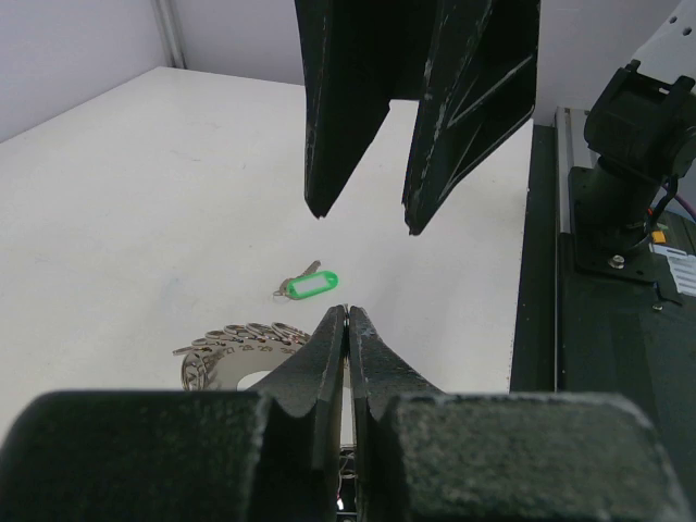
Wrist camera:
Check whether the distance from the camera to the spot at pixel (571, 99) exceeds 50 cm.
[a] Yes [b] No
a
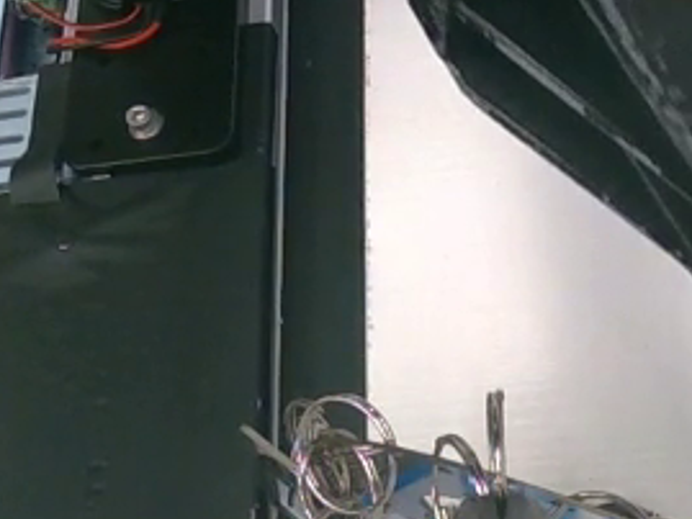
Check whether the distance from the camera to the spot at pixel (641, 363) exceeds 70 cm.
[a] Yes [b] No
b
